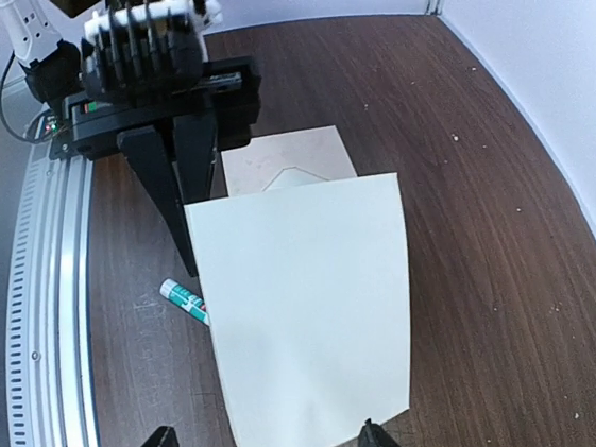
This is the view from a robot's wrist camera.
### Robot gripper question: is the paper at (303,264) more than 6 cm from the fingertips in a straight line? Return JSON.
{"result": true}

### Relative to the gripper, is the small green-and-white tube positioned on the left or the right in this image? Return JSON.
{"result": "left"}

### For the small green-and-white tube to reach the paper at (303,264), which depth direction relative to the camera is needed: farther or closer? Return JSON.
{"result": "closer"}

